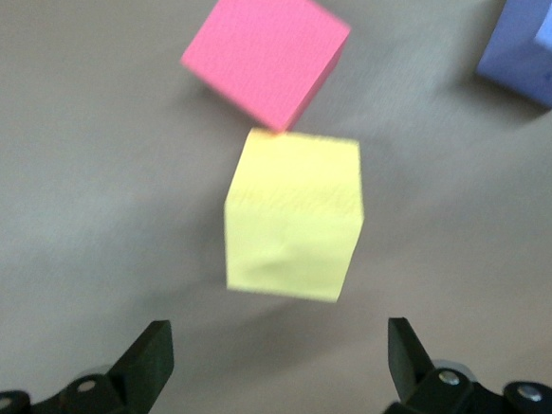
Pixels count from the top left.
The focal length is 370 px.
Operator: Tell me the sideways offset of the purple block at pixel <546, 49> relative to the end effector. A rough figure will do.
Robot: 129 mm to the right.
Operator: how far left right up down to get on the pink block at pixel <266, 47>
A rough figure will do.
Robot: 8 mm to the left, then 127 mm up.
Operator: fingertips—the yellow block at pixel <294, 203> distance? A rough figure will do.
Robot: About 55 mm.
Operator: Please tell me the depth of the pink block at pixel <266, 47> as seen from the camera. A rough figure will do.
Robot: About 177 mm.
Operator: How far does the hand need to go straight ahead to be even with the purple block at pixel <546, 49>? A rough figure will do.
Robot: About 28 mm.
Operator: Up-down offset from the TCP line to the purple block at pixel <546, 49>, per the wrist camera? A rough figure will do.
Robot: 126 mm up.
